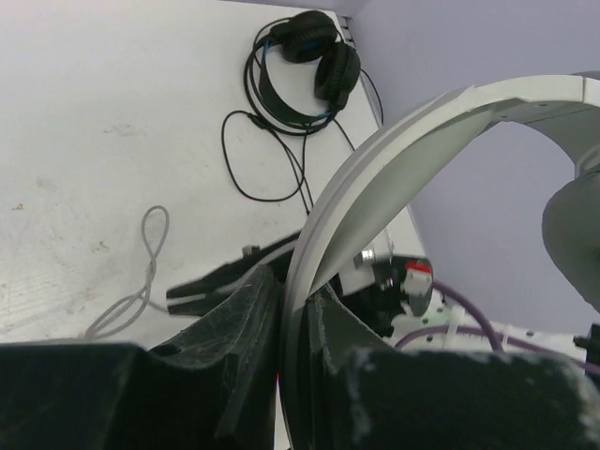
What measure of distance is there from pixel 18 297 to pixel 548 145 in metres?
0.793

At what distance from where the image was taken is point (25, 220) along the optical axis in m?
0.454

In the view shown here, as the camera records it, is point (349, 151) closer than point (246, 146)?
No

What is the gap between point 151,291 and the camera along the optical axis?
515mm

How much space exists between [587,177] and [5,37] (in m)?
0.603

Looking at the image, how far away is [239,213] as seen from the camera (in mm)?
615

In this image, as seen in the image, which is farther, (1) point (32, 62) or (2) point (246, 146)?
(2) point (246, 146)

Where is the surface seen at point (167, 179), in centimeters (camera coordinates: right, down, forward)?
(-18.2, -6.2, 56.1)

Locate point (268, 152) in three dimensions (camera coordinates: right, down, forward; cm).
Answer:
(-5.2, -12.0, 67.4)

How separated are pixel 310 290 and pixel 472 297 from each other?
0.829m

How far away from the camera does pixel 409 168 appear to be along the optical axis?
0.122m

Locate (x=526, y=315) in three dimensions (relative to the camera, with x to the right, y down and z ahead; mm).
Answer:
(438, 175, 771)

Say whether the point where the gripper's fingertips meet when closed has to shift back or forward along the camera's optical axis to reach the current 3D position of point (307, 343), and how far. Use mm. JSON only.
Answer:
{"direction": "back", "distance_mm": 42}

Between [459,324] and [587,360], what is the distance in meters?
0.114

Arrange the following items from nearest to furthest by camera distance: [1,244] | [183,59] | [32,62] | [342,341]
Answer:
[342,341]
[1,244]
[32,62]
[183,59]

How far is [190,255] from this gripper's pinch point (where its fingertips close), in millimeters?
433

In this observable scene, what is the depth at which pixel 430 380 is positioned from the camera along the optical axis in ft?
0.106

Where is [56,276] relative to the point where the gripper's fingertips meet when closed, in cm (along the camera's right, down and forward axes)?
(-27.2, 3.9, 31.0)

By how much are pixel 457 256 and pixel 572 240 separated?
738mm

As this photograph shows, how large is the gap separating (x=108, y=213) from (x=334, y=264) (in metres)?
0.460

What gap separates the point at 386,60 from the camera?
87.6cm

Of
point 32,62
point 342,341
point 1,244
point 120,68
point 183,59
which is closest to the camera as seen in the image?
point 342,341

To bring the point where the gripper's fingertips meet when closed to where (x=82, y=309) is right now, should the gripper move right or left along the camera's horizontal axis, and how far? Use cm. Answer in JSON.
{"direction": "left", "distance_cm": 24.8}

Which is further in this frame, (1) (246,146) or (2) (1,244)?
(1) (246,146)

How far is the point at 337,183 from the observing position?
0.121m

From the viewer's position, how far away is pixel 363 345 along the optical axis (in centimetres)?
7.8

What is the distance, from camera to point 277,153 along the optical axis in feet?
2.240
